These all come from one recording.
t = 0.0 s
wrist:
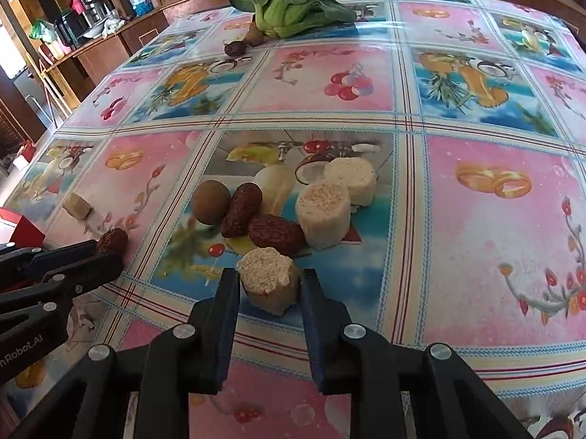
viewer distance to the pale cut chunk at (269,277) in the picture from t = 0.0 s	4 in
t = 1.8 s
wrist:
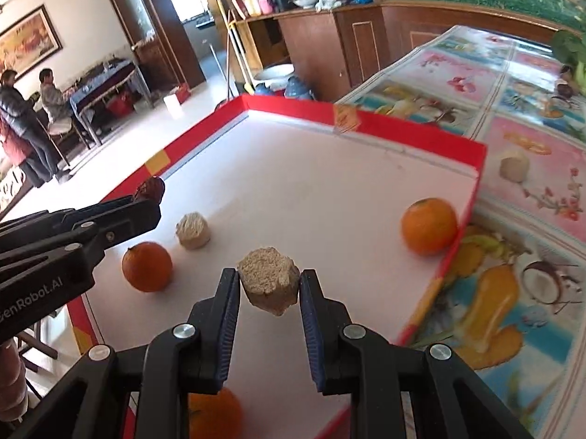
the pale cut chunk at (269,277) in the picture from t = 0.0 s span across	1 in
